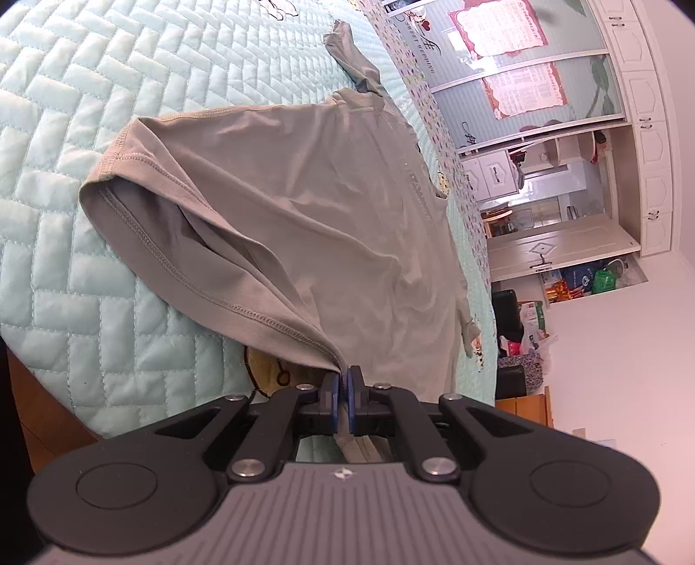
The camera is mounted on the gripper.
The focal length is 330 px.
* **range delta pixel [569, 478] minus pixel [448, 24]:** -1575 millimeters
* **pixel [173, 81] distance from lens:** 137 millimeters
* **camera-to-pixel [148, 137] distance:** 109 millimeters
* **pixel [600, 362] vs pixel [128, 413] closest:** pixel [128, 413]
